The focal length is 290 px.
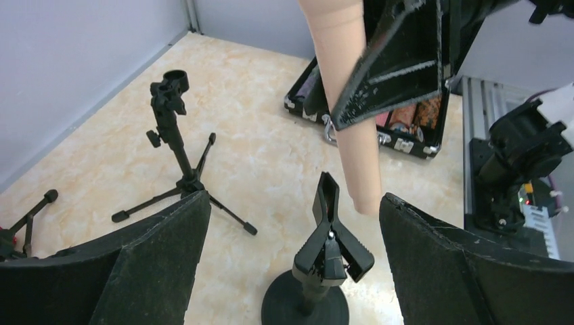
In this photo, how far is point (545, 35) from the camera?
58.3 cm

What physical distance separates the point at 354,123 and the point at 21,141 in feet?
1.944

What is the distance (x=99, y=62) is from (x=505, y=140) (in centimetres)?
75.0

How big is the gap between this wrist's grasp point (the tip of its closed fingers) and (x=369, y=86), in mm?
98

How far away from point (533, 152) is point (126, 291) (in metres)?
0.482

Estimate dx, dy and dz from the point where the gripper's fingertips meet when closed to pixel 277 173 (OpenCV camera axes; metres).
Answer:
(-0.024, 0.000, 0.355)

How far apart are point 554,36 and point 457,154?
319 millimetres

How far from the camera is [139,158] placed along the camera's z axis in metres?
0.513

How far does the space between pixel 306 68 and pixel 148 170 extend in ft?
1.378

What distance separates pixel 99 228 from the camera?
0.429m

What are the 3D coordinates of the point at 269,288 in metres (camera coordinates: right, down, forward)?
(-0.029, 0.165, 0.381)

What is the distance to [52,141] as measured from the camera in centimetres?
53.6

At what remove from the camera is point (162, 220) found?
103mm

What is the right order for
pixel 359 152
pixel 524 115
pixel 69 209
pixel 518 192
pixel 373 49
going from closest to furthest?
1. pixel 373 49
2. pixel 359 152
3. pixel 524 115
4. pixel 69 209
5. pixel 518 192

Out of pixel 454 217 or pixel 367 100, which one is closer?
pixel 367 100

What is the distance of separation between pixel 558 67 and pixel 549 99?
343 mm

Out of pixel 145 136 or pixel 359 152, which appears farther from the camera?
pixel 145 136

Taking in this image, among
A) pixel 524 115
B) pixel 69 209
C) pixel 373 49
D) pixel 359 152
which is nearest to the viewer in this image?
pixel 373 49

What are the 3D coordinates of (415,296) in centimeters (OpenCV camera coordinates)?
(4.4, 4.8, 10.4)

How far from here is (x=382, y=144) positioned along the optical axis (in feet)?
1.734

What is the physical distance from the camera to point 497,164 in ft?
1.484

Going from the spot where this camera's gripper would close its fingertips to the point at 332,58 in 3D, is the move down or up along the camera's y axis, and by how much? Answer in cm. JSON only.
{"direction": "up", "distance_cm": 8.6}

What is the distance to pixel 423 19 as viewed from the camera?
0.183m

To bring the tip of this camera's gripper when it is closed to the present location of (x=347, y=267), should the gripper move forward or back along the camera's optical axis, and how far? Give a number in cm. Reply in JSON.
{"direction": "forward", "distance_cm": 4.4}

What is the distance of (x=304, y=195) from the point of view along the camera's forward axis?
1.572ft

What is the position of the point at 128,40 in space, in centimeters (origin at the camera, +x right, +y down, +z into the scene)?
(-36.6, -27.5, 65.1)

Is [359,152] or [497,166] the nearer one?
[359,152]
